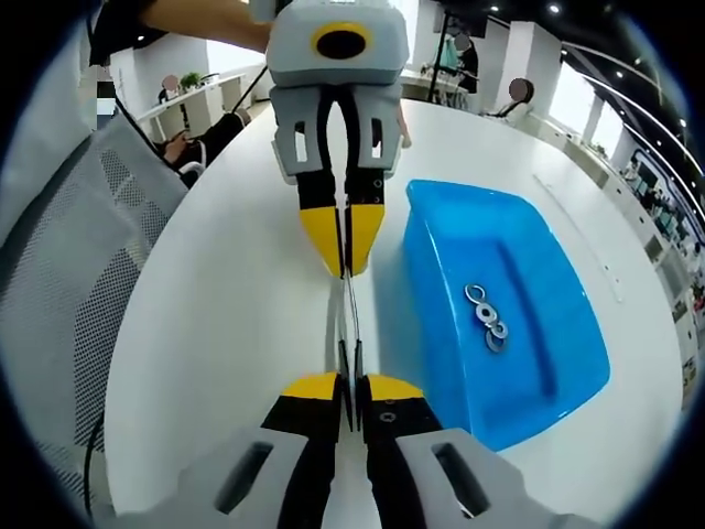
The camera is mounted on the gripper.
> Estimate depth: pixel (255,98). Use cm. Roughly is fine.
317 centimeters
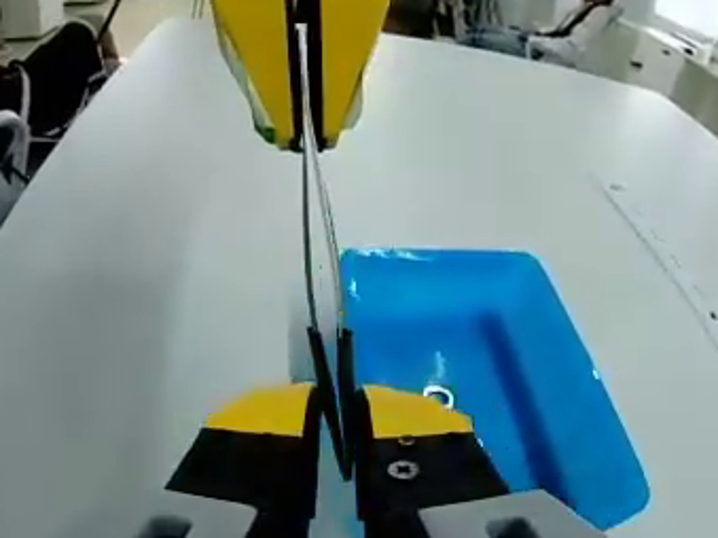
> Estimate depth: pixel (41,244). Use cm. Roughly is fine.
26 centimeters
